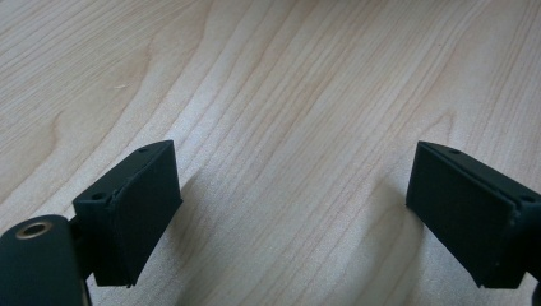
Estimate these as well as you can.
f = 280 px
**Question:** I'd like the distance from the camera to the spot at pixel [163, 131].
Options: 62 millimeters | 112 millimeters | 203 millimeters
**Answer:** 112 millimeters

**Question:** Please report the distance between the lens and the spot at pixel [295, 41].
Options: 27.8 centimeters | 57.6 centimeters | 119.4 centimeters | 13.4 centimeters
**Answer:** 13.4 centimeters

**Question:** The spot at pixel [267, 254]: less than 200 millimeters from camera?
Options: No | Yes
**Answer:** Yes

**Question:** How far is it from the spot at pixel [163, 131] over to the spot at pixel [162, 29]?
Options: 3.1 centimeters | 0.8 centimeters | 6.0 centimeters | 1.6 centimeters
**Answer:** 6.0 centimeters

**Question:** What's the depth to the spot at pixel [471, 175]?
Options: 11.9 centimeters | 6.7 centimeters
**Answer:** 6.7 centimeters

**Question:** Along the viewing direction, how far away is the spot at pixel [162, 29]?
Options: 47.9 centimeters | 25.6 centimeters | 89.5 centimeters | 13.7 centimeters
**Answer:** 13.7 centimeters

